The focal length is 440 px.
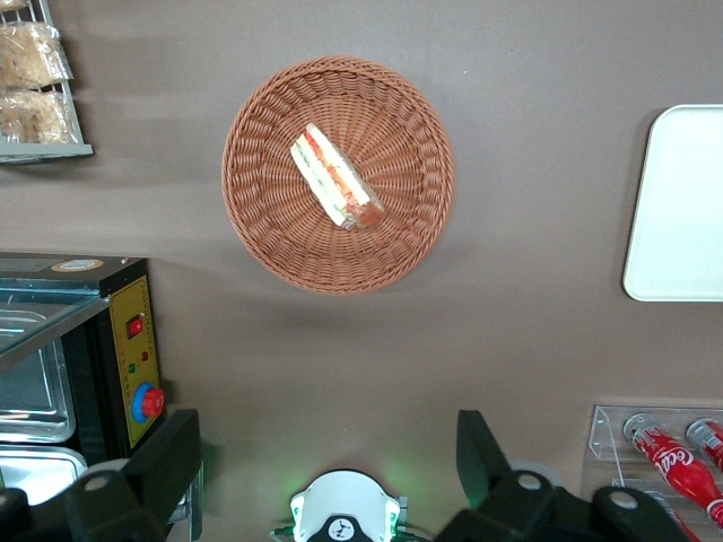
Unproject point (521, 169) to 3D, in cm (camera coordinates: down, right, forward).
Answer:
(-14.4, 21.1, 58.9)

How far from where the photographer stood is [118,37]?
55.6 cm

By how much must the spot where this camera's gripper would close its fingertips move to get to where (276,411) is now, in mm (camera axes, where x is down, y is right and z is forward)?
(168, -132, 551)

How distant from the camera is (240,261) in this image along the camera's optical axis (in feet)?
2.10

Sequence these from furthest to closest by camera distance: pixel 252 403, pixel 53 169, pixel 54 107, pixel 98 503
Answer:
1. pixel 252 403
2. pixel 53 169
3. pixel 54 107
4. pixel 98 503

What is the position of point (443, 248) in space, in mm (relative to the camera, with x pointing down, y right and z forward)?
(-40, 112, 624)

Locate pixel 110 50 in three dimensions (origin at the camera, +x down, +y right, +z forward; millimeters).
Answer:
(-292, -328, 561)

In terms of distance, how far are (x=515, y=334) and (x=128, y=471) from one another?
24.42 inches

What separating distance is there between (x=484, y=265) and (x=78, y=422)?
0.60 m

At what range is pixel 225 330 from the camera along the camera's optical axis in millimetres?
674

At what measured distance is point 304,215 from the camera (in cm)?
60.5

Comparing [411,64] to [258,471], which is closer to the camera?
[411,64]

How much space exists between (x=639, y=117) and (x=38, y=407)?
0.90 meters

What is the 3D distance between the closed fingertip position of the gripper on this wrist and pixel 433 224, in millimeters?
426

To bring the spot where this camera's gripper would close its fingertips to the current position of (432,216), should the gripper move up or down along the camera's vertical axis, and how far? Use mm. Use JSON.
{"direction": "up", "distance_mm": 130}

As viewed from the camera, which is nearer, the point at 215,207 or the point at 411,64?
the point at 411,64

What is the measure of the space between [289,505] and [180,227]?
1.683 ft

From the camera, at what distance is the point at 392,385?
0.69 metres

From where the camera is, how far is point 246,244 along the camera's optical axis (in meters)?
0.58

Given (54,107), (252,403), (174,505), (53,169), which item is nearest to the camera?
(174,505)

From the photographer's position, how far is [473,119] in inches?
22.50

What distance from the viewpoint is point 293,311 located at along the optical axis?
0.66 m

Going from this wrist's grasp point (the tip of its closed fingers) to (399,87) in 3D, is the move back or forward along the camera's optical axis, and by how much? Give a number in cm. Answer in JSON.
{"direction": "forward", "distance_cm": 34.7}

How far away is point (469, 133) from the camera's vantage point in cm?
57.7

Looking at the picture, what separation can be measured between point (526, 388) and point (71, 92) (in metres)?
0.78

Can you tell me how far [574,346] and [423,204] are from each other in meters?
0.32

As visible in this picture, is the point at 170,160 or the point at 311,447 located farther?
the point at 311,447
